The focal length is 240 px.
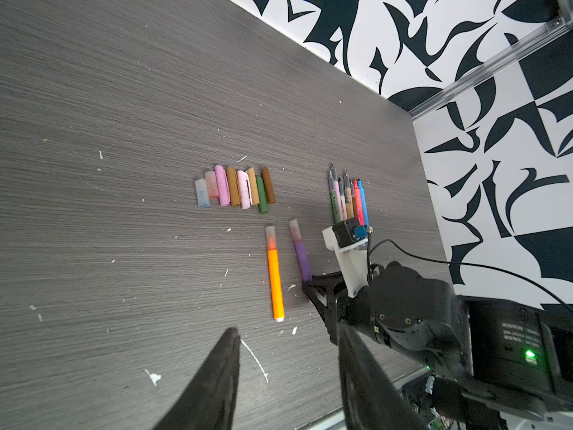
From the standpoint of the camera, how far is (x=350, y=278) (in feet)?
1.036

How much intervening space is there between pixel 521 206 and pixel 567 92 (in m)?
0.287

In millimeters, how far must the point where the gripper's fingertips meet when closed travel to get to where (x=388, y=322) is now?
153

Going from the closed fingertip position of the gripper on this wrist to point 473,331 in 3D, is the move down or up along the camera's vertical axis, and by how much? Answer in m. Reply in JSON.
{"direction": "down", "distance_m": 0.059}

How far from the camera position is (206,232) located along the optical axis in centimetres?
34.0

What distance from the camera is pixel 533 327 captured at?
21.1 centimetres

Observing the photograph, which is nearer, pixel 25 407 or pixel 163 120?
pixel 25 407

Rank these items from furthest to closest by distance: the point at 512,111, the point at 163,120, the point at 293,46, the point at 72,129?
the point at 512,111 → the point at 293,46 → the point at 163,120 → the point at 72,129

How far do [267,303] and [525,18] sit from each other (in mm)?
925

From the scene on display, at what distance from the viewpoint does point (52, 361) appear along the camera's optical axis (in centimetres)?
23.1

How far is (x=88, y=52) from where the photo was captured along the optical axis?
0.307 metres

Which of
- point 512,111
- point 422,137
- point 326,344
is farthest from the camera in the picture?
point 422,137

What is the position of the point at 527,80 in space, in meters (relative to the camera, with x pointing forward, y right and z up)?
(0.661, 0.684, 0.357)

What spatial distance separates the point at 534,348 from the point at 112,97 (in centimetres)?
51.3

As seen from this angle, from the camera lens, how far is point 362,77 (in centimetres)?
74.4

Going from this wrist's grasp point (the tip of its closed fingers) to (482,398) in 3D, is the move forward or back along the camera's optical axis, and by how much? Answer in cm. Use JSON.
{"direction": "forward", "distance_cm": 12.1}

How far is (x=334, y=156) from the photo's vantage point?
0.550 meters

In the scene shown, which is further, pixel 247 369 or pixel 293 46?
pixel 293 46

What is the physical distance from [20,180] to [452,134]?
1.037 metres

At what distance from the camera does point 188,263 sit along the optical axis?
31.7 centimetres

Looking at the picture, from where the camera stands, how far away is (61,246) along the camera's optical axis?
25.1 cm

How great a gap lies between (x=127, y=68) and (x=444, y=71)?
87.5 centimetres

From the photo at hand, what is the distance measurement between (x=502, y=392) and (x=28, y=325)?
42.2 centimetres

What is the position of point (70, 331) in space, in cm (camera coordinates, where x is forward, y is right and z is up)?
(24.1, -21.2, -10.6)

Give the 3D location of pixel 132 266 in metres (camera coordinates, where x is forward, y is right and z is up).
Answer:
(0.282, -0.178, -0.055)

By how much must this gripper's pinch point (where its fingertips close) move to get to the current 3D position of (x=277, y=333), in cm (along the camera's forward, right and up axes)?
(26.9, -1.2, -11.7)
